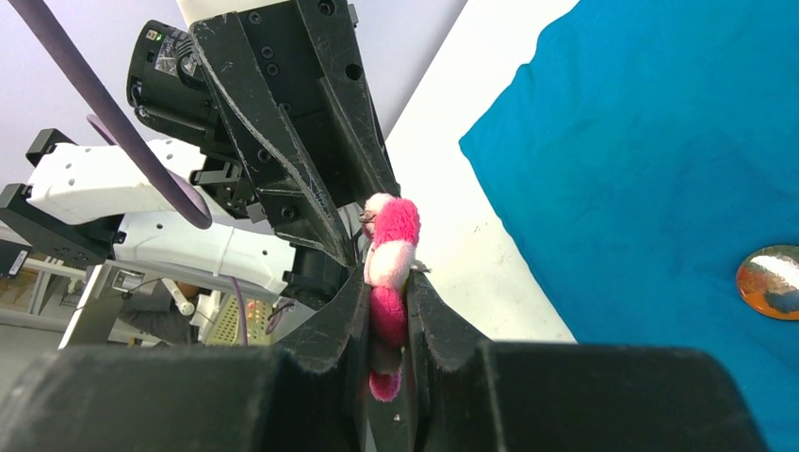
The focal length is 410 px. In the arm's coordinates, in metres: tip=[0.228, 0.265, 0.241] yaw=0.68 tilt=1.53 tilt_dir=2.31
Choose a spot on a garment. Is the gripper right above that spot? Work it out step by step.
Garment: pixel (630, 153)
Where the gripper would land: (687, 377)
Offset right in the image ~ 0.028 m, ignoring height (the point only appears left of the landing spot because of the viewpoint)
Offset up in the image ~ 0.178 m
Image right, in the arm's axes = (cos(yaw), sin(yaw)) = (cos(0.68), sin(0.68)) = (0.778, 0.629)
Image up, in the arm's axes = (-sin(yaw), cos(yaw)) = (-0.629, 0.778)
Move = offset right * image right + offset up * image up = 0.028 * (0.778, 0.629) + 0.178 * (-0.629, 0.778) = (-0.090, 0.156) m
Goal = tip + move = (0.228, 0.265) + (-0.090, 0.156) = (0.138, 0.421) m
Distance to move = sqrt((-0.090)**2 + 0.156**2) = 0.180 m
Lined up (within 0.02 m)? 0.180 >= 0.02, so no
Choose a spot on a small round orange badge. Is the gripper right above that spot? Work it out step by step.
Small round orange badge: pixel (767, 278)
Where the gripper would land: (687, 377)
Offset right in the image ~ 0.065 m
Offset up in the image ~ 0.042 m
Image right, in the arm's axes = (cos(yaw), sin(yaw)) = (cos(0.68), sin(0.68)) = (0.778, 0.629)
Image up, in the arm's axes = (-sin(yaw), cos(yaw)) = (-0.629, 0.778)
Move = offset right * image right + offset up * image up = 0.065 * (0.778, 0.629) + 0.042 * (-0.629, 0.778) = (0.024, 0.074) m
Goal = tip + move = (0.228, 0.265) + (0.024, 0.074) = (0.252, 0.339) m
Distance to move = sqrt(0.024**2 + 0.074**2) = 0.078 m
Lined up (within 0.02 m)? 0.078 >= 0.02, so no
